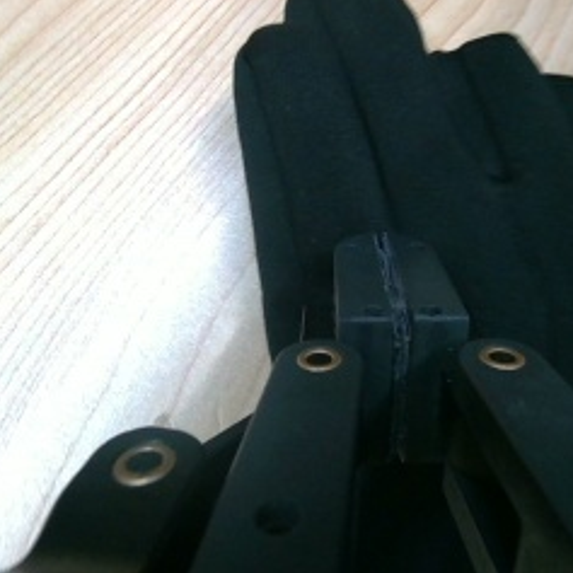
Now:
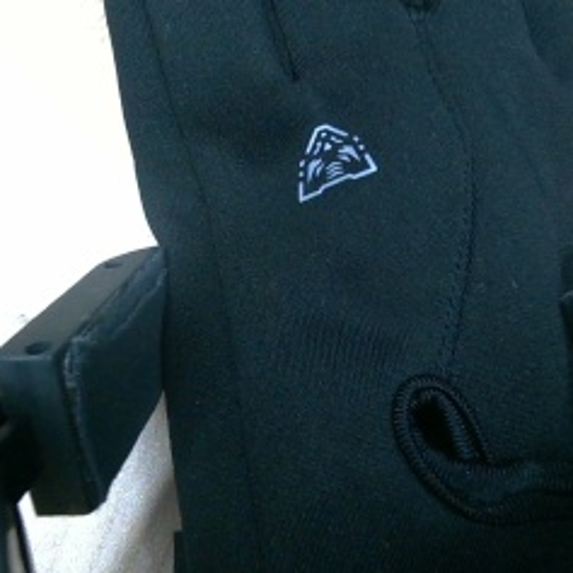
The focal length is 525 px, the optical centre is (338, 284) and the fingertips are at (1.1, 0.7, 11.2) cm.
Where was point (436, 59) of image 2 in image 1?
[517, 225]
